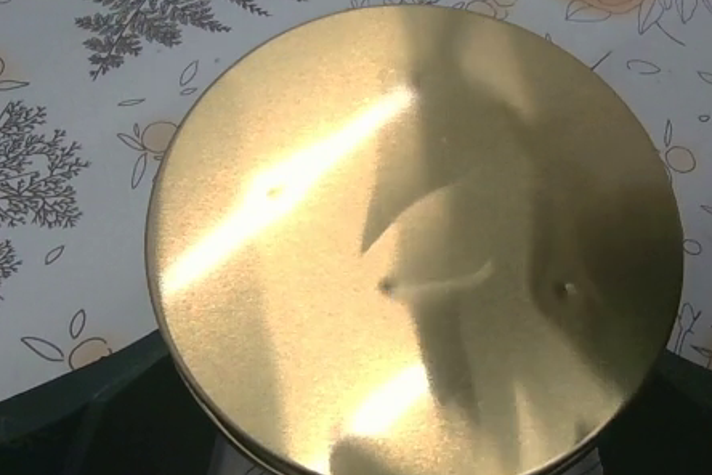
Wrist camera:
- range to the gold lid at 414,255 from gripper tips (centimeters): 6.2
